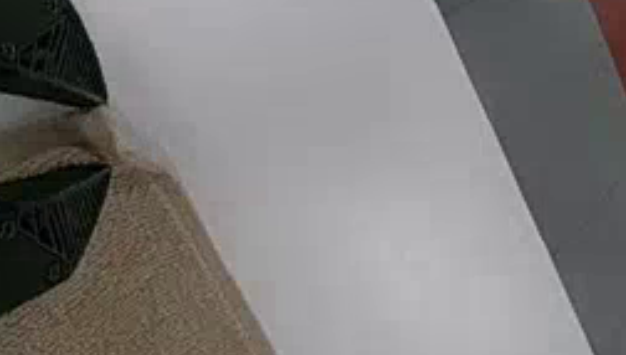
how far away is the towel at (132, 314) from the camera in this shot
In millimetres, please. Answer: ~203 millimetres
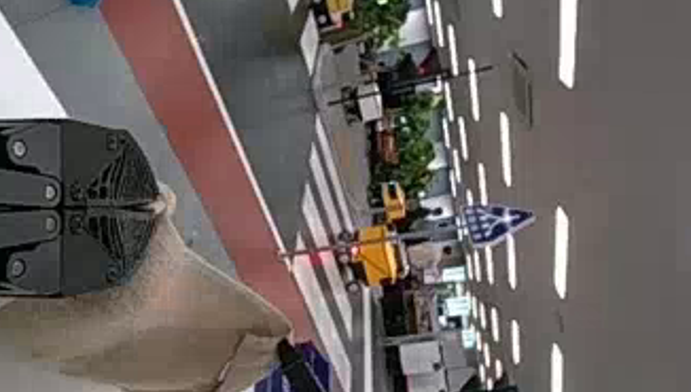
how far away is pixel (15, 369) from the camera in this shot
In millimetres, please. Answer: ~433 millimetres
